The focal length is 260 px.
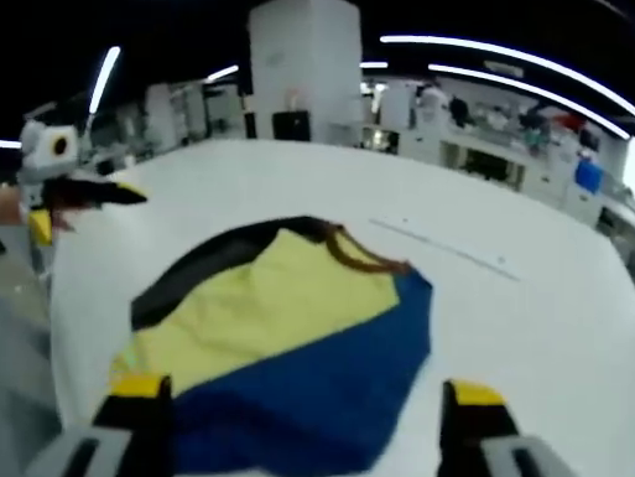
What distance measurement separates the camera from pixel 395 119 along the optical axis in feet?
7.267

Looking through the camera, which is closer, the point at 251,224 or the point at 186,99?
the point at 251,224

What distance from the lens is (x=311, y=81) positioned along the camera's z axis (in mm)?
2435

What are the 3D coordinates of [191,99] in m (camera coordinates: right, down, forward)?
(-2.878, -3.339, 4.948)

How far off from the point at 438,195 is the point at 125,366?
0.724 metres

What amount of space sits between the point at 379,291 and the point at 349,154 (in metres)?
0.841

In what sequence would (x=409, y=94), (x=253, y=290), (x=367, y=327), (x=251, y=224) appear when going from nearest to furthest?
(x=367, y=327), (x=253, y=290), (x=251, y=224), (x=409, y=94)

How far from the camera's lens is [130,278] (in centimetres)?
33.6

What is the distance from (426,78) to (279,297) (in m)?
6.344

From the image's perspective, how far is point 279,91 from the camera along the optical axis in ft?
8.841

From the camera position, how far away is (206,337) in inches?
8.46

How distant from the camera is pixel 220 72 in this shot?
462.2cm

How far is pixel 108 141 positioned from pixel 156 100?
55.48 inches

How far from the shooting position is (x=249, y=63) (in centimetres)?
275.6

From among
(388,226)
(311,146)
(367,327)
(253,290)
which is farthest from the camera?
(311,146)

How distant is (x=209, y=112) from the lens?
522.6cm

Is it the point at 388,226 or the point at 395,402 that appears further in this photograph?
the point at 388,226

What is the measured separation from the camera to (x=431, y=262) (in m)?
0.373

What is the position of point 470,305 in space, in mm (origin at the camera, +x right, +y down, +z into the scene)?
(202, 83, 289)

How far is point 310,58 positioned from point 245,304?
2.883 metres

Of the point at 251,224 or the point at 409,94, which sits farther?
the point at 409,94

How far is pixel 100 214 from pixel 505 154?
268.6 cm

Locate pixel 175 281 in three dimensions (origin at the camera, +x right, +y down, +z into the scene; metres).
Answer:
(-0.193, 0.057, 0.312)
